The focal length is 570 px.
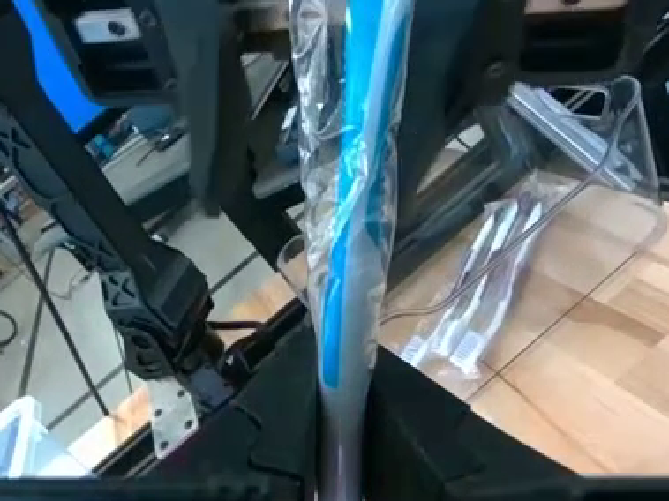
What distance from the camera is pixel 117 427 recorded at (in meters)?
0.604

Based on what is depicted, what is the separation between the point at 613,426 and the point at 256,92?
0.676 m

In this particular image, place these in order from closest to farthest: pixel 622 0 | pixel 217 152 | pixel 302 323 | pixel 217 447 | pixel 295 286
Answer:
pixel 217 447 → pixel 217 152 → pixel 622 0 → pixel 302 323 → pixel 295 286

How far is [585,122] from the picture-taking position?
0.464 metres

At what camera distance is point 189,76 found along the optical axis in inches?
5.67

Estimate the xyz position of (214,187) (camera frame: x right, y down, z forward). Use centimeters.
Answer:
(-2.9, -1.5, 13.4)

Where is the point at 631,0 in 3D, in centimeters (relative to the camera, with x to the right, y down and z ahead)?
(8.2, -7.0, 16.8)

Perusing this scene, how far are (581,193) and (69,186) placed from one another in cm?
40.1

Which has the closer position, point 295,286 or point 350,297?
point 350,297

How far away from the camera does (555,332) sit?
1.328 ft

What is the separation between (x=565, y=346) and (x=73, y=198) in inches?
13.88

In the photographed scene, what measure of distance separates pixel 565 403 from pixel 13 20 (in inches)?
16.93

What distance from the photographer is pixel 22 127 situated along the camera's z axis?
1.178 feet

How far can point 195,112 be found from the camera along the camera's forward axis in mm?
140

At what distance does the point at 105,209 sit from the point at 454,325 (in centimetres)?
27.7

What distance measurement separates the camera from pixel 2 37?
0.351 m

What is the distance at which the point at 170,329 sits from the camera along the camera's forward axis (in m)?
0.454

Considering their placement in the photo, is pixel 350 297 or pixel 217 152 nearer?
pixel 350 297

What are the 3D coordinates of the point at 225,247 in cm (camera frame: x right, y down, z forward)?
(-58.1, -1.3, 296.8)

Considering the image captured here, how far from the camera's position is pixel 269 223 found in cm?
79.8

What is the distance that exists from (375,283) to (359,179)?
0.047 ft

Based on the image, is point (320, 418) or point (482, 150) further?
point (482, 150)

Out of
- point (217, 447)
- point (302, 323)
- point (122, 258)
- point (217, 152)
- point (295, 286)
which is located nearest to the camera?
point (217, 447)
